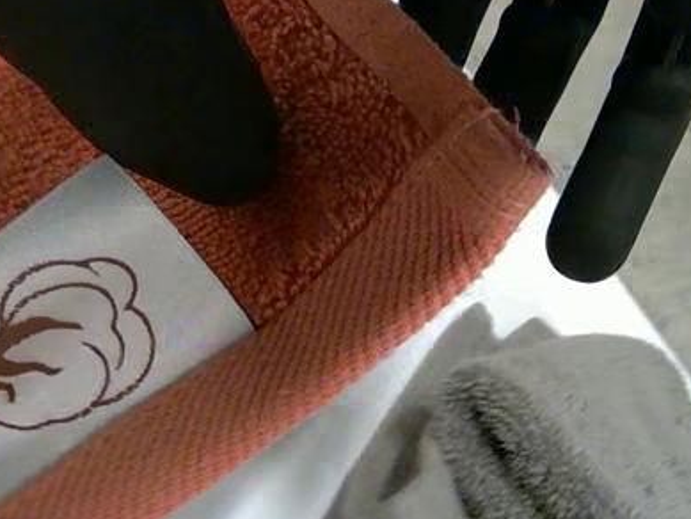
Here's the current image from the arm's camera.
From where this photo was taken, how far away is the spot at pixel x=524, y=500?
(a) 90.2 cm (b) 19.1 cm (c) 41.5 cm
(b) 19.1 cm
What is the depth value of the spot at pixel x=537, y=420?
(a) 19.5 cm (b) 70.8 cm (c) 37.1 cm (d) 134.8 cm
(a) 19.5 cm
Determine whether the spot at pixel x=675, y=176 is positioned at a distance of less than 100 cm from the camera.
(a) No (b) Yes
(b) Yes
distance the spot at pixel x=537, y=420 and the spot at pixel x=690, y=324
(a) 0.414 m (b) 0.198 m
(a) 0.414 m
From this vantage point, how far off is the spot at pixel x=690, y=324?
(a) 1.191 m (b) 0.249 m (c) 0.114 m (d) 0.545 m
(d) 0.545 m
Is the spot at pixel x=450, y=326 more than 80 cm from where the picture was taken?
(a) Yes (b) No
(b) No
